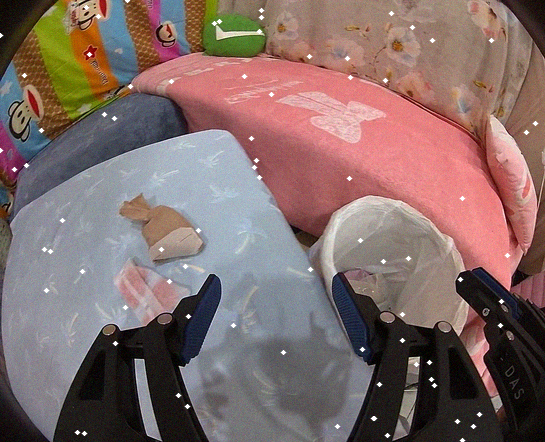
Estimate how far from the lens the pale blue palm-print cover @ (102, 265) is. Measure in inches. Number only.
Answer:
8.1
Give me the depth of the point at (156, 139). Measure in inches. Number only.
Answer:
22.9
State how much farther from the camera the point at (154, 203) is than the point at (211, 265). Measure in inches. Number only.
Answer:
1.9
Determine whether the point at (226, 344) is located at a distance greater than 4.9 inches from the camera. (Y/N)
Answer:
Y.
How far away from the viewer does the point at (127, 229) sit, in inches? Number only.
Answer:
9.6
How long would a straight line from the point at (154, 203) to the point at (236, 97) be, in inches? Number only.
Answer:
12.5
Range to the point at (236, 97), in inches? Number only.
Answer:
16.8
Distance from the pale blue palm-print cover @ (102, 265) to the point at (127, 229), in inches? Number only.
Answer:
2.6
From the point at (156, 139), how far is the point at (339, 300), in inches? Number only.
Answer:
28.7
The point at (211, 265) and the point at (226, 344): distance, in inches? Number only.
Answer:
3.6
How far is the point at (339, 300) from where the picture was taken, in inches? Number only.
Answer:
4.0
